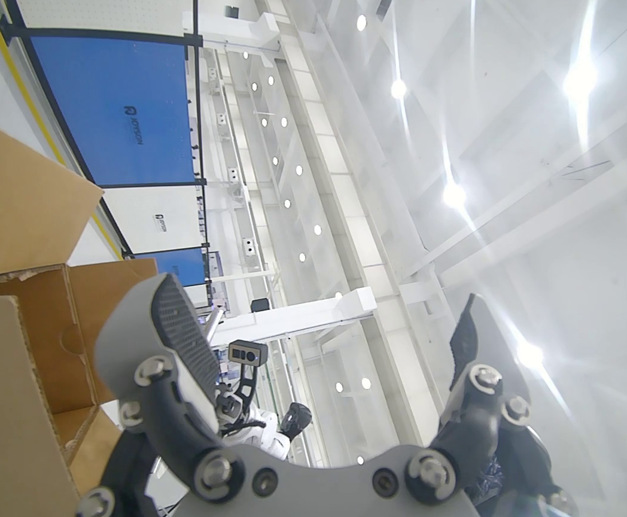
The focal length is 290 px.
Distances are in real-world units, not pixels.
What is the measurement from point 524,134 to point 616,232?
7.361 ft

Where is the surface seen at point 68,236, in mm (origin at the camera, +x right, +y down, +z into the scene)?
(-326, -30, 382)

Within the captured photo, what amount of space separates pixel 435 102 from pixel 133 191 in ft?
21.186

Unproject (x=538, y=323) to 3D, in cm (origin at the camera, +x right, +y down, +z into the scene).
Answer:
(411.5, 118.0, 487.1)

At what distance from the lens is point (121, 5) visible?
174.2 cm

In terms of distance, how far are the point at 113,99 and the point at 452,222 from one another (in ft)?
21.126

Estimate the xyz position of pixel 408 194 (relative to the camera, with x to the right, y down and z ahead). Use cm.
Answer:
(253.6, -170.6, 762.1)

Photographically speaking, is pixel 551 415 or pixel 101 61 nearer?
pixel 101 61

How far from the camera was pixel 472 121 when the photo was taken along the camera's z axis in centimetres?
576.2

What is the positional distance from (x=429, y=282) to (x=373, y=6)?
767.8 centimetres

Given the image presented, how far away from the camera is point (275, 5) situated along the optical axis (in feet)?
35.215

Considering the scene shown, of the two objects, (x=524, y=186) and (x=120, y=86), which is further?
(x=524, y=186)

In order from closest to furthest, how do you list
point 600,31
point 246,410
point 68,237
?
point 68,237, point 246,410, point 600,31

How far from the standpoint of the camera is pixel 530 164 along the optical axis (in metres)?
4.870

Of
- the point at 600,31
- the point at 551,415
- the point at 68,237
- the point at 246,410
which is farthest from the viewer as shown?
the point at 551,415

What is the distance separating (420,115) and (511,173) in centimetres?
278.3

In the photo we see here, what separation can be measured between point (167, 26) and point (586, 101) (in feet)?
18.038

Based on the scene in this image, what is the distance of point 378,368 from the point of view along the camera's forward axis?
8.313 m

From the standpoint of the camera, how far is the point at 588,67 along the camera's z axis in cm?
382.9

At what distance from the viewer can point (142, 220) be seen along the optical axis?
339.5 cm

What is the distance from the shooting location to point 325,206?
1005.5 cm

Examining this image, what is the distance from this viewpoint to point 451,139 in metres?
6.272

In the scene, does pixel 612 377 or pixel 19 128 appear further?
pixel 612 377
